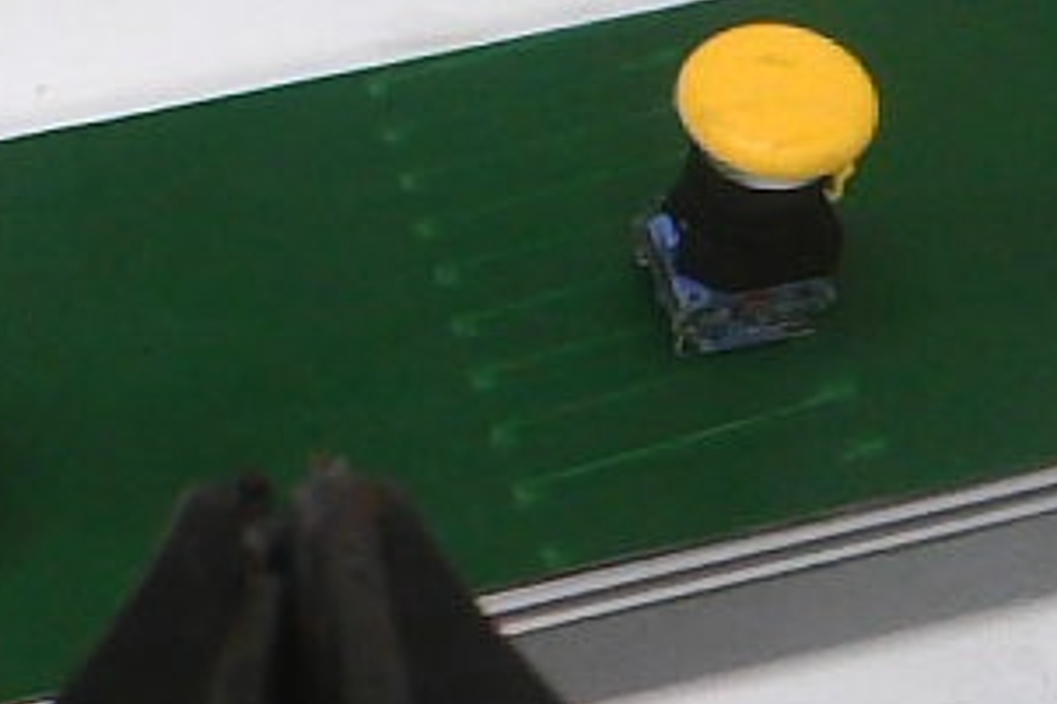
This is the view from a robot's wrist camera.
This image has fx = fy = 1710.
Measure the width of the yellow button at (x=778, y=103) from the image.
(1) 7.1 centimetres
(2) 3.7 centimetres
(2) 3.7 centimetres
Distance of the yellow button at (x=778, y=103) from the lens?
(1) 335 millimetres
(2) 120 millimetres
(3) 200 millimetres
(1) 335 millimetres
